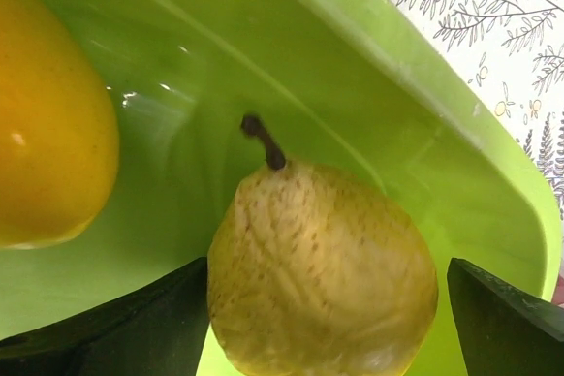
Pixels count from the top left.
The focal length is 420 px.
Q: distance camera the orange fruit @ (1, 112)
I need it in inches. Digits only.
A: 2.6
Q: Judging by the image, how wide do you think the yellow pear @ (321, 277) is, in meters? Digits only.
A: 0.067
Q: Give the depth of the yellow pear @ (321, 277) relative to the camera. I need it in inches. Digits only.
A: 4.1
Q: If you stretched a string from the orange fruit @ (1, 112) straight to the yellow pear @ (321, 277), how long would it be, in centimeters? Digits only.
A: 7.1
